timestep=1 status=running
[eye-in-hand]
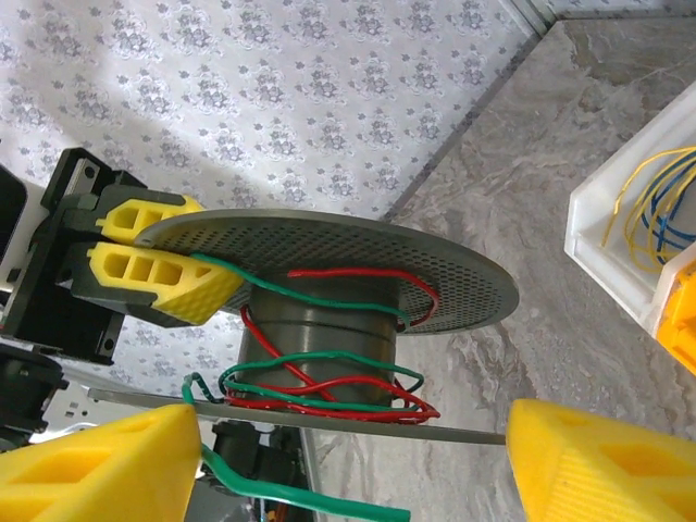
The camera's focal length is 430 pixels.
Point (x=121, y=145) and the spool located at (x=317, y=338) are 24.3 inches apart.
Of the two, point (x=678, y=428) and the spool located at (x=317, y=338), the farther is point (x=678, y=428).
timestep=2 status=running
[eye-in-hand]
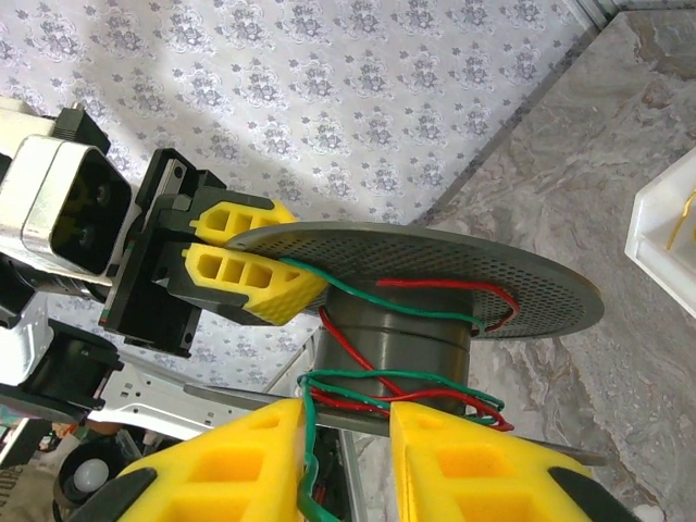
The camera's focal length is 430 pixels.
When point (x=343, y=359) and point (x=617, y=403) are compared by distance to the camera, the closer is point (x=343, y=359).
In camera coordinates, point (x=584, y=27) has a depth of 27.1 inches.
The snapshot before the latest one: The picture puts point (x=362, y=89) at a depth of 27.6 inches.
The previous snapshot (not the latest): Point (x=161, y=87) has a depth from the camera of 24.9 inches.
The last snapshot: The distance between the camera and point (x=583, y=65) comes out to 24.8 inches.
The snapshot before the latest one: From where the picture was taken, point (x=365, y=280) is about 7.6 inches away.
